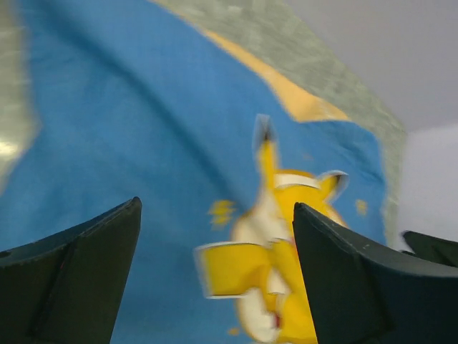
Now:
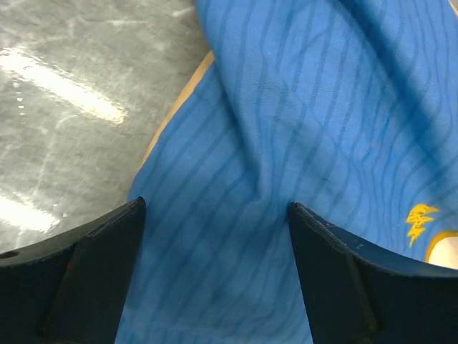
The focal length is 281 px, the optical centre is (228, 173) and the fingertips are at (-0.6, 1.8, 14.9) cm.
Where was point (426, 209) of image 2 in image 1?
[229, 203]
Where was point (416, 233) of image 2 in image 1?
[222, 220]
